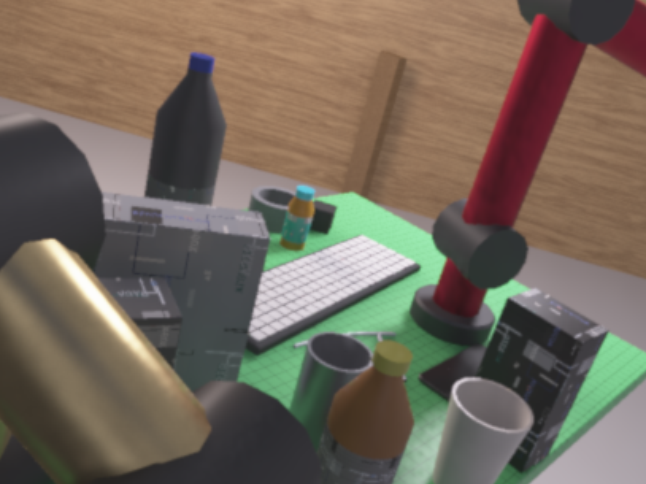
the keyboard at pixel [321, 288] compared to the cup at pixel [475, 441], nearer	cup
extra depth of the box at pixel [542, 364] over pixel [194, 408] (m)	0.351
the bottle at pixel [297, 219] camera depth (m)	1.104
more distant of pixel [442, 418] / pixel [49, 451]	pixel [442, 418]
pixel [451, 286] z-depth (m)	0.973
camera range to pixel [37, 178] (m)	0.345
